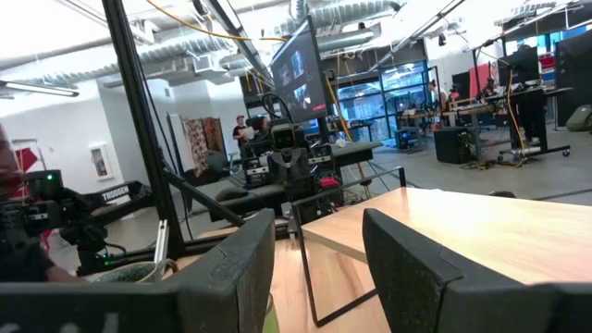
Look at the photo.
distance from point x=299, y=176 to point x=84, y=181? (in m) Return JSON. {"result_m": 5.2}
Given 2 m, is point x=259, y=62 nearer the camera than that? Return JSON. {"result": false}
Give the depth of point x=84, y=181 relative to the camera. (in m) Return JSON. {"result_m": 4.6}
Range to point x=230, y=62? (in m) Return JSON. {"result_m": 5.1}
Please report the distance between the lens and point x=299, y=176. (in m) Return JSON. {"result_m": 0.6}
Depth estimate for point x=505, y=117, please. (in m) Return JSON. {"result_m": 4.1}
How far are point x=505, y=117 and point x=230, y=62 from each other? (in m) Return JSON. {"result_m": 4.3}
